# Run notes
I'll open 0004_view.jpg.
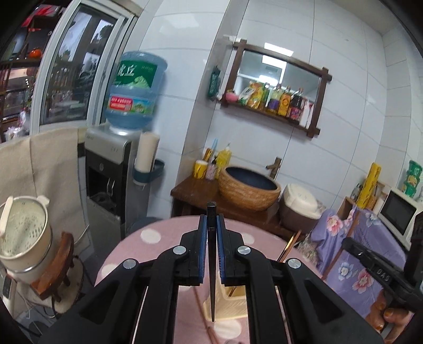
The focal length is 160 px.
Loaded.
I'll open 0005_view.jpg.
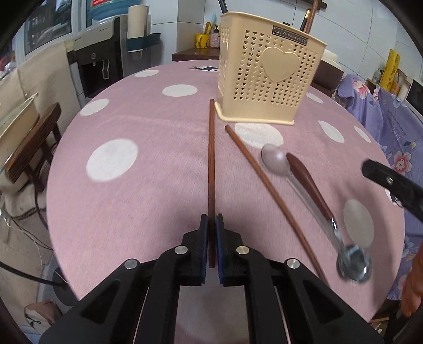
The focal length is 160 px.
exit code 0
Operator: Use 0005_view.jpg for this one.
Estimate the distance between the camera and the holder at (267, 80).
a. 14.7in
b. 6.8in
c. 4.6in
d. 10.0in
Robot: b.
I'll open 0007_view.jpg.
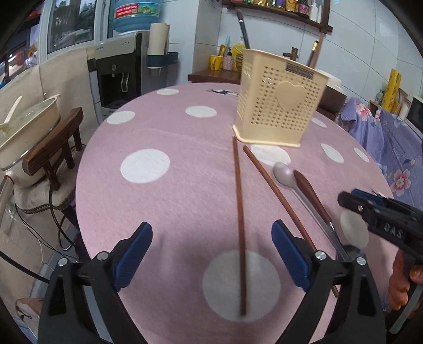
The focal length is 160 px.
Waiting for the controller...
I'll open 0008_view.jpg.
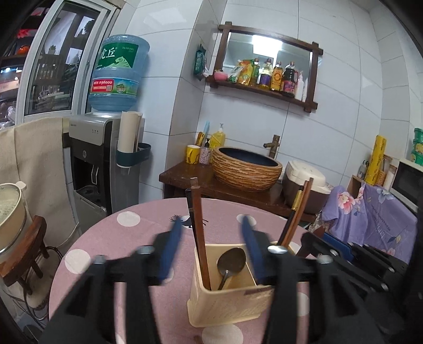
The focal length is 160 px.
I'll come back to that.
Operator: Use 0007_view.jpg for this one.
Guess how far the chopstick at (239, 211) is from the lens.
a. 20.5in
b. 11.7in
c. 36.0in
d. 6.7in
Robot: d.
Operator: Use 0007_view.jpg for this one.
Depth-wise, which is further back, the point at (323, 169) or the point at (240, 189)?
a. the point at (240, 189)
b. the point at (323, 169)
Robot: b.
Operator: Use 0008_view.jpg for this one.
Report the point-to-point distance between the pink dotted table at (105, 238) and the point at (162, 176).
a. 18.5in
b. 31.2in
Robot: a.
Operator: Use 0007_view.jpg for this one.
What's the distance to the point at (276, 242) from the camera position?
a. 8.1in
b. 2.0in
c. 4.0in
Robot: c.
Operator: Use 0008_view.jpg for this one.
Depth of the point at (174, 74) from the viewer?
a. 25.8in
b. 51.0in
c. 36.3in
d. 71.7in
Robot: a.
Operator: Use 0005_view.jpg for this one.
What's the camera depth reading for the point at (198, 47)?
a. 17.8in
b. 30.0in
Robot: b.
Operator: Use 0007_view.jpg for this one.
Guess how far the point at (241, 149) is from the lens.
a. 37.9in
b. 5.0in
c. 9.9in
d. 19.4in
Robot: c.
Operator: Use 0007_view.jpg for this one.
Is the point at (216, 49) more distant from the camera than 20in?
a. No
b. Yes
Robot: b.
